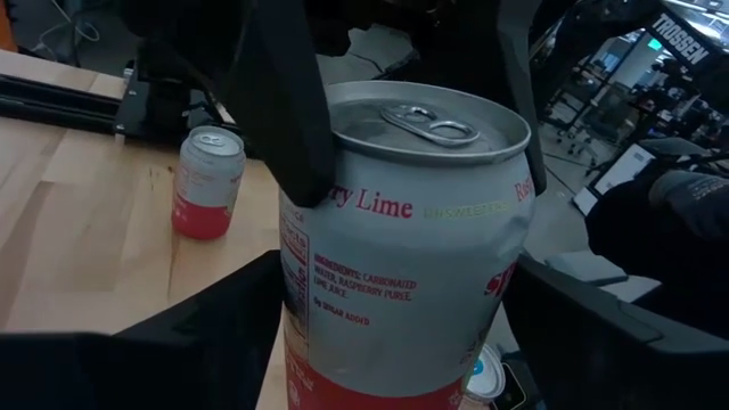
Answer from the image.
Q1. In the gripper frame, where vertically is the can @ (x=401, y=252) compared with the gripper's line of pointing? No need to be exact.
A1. 1 inch up

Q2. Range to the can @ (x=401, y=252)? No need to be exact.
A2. 3 inches

